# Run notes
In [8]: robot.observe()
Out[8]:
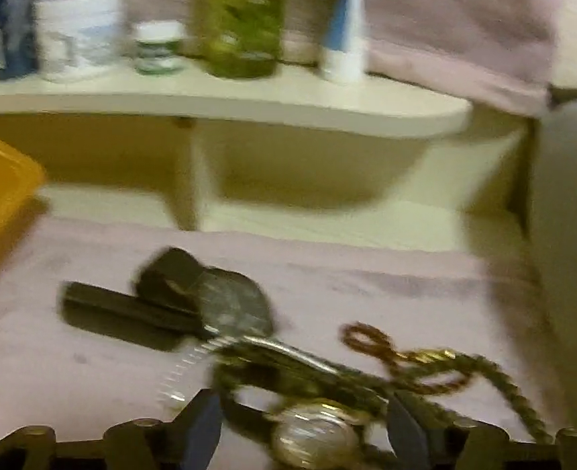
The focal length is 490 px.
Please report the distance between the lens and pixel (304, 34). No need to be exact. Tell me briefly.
That's 32 cm.

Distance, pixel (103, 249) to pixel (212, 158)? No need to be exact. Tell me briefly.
It's about 10 cm.

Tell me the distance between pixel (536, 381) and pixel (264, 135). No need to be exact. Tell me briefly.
Best guess: 25 cm.

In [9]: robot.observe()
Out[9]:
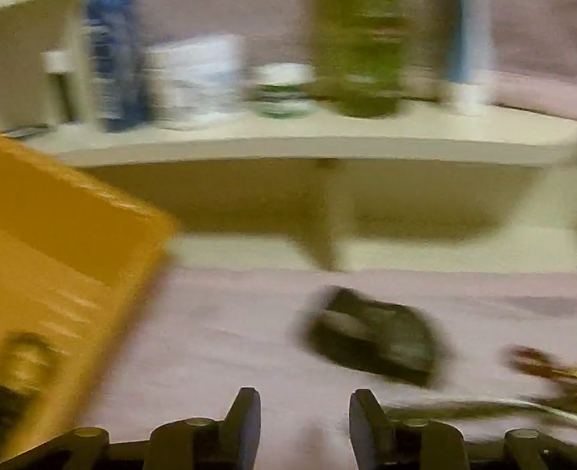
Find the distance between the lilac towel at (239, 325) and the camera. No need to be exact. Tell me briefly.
I'd say 30 cm.

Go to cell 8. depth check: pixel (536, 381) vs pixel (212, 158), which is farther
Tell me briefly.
The more distant is pixel (212, 158).

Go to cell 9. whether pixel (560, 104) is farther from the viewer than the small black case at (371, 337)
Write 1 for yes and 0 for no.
1

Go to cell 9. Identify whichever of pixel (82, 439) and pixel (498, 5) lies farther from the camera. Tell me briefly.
Pixel (498, 5) is further away.

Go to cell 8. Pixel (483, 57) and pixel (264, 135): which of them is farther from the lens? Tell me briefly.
It would be pixel (264, 135).

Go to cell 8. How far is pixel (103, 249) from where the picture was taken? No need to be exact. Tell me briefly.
31 cm or so.

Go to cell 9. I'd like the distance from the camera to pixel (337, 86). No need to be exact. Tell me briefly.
Roughly 31 cm.

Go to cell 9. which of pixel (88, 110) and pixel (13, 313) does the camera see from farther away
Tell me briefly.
Pixel (88, 110) sits farther back.

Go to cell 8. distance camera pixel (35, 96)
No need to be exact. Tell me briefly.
Its depth is about 30 cm.

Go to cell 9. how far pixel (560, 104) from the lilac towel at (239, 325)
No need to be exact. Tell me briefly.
Roughly 25 cm in a straight line.

